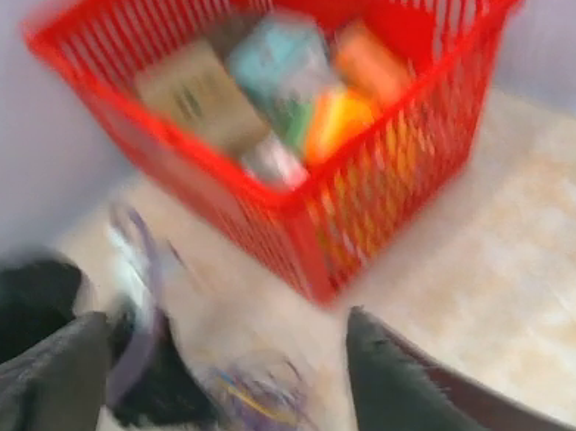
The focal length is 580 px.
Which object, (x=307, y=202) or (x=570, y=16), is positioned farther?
(x=570, y=16)

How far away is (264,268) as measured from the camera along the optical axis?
0.682 meters

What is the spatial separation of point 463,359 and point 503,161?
0.851ft

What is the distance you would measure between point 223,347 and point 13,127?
377 millimetres

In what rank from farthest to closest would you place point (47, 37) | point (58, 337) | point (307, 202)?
point (47, 37) > point (307, 202) > point (58, 337)

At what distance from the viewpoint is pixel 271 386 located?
0.586 meters

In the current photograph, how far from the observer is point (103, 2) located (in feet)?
2.267

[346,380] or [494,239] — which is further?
[494,239]

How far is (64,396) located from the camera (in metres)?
0.103

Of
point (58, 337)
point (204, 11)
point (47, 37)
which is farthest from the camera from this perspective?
point (204, 11)

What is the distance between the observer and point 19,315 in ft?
1.216

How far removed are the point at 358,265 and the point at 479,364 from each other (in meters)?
0.151

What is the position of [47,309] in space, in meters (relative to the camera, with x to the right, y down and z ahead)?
(-0.162, 0.064, 0.375)

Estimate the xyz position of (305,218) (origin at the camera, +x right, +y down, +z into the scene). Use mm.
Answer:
(13, 3, 458)

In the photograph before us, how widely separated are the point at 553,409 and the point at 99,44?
63.7cm

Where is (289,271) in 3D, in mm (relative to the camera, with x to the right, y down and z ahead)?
(1, 57, 586)

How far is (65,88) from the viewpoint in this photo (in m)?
0.725

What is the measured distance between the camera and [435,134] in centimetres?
54.7

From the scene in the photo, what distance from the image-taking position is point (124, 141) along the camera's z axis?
2.322ft

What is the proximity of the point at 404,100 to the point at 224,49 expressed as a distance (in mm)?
373

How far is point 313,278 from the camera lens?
21.61 inches

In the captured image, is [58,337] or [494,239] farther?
[494,239]

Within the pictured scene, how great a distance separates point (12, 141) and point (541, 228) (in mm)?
627
